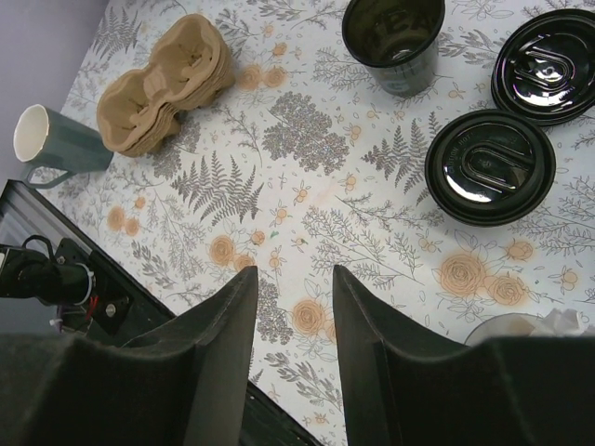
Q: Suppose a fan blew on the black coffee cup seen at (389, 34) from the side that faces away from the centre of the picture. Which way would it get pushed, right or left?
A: Left
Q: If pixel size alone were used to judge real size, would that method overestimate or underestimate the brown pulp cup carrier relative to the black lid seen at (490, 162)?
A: Underestimate
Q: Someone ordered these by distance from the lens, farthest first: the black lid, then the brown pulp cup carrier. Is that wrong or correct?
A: Wrong
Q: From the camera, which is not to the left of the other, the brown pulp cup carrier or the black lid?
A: The black lid
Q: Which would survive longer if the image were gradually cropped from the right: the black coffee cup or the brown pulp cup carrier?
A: The brown pulp cup carrier
